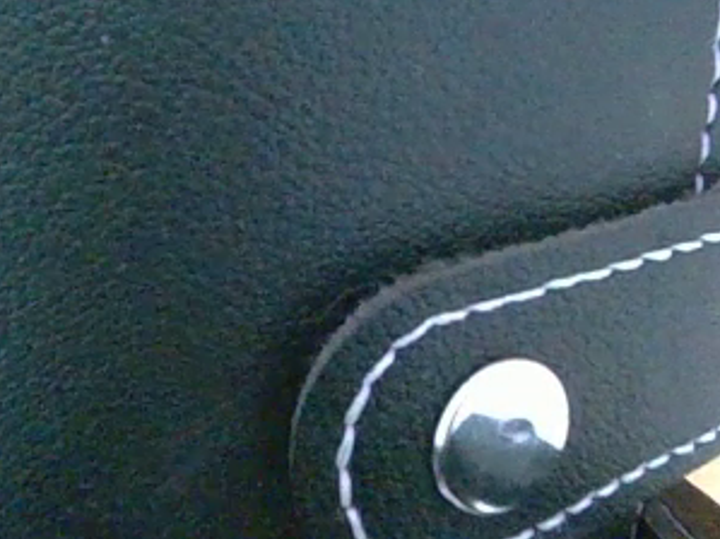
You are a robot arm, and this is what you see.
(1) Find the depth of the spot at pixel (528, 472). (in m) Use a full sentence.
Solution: The spot at pixel (528, 472) appears at a camera distance of 0.066 metres.
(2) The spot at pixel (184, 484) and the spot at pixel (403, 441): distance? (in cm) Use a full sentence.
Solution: The 3D distance between the spot at pixel (184, 484) and the spot at pixel (403, 441) comes to 1.4 centimetres.
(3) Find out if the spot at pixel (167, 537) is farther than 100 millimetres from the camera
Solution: No.
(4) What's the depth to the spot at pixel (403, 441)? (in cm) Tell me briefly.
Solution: The depth of the spot at pixel (403, 441) is 6.1 centimetres.
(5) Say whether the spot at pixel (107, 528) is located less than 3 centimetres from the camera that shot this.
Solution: No.
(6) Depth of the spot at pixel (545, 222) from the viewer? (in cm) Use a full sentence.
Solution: From the lens, the spot at pixel (545, 222) is about 6.3 centimetres away.
